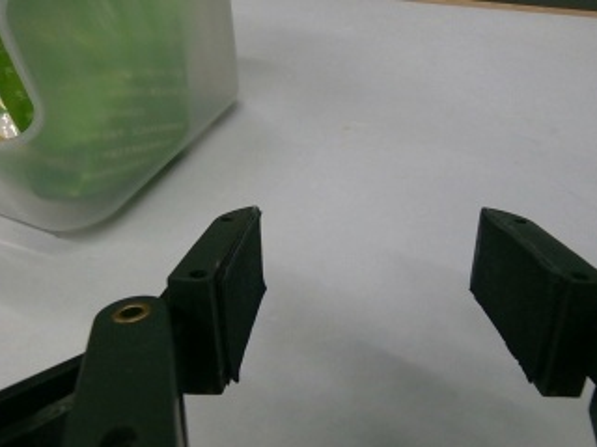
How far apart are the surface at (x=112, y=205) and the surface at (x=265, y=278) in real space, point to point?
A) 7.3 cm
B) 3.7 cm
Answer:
A
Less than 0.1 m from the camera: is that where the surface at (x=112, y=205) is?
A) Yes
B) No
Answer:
B
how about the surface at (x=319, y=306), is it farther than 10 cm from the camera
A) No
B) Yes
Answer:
B
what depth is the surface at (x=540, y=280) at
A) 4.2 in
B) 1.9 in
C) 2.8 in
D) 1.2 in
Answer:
C
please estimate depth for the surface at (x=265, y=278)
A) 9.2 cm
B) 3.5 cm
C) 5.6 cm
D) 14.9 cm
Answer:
D
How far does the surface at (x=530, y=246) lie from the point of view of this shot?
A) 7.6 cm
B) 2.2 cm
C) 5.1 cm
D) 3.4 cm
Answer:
A
